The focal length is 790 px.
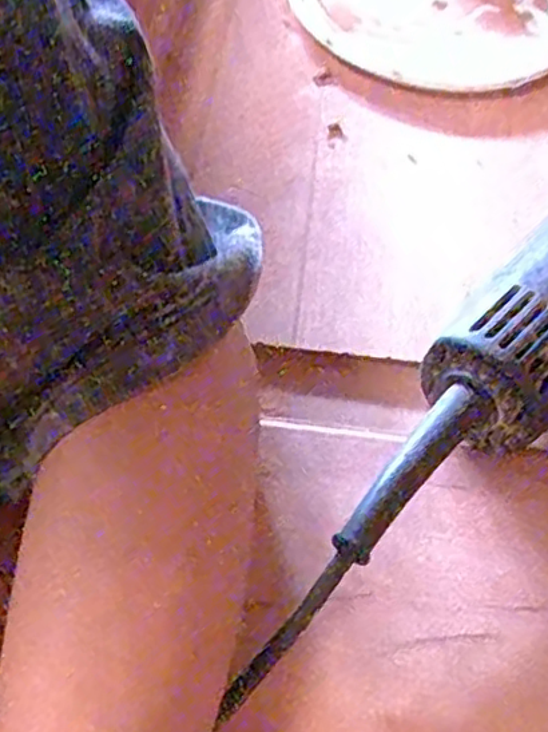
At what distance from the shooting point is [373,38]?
17.95 inches

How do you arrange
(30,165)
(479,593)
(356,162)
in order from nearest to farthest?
(30,165) < (479,593) < (356,162)

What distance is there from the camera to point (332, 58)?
0.447m

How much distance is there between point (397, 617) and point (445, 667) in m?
0.022

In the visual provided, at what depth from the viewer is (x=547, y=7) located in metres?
0.476

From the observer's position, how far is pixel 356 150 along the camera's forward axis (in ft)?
1.347

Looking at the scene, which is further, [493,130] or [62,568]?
[493,130]

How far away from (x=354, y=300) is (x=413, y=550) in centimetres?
12.2

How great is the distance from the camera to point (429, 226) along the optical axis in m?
0.386

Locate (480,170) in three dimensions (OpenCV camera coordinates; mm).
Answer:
(108, -101, 412)

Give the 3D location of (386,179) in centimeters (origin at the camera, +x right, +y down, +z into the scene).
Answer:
(5.7, -9.3, 39.9)

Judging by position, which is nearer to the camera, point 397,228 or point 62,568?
point 62,568

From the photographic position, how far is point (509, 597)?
273 mm

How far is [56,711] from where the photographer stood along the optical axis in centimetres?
24.2

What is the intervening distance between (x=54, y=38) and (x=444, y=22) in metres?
0.313

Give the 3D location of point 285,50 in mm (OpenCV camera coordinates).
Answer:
(7, -181, 463)

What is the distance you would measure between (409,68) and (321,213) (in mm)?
128

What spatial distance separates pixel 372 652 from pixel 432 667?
21 mm

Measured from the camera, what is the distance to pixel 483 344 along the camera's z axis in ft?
0.888

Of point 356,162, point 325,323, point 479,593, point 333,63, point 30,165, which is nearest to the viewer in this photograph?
point 30,165

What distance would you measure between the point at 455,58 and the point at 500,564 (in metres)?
0.310

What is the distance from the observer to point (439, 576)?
0.277 m

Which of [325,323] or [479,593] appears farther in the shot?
[325,323]
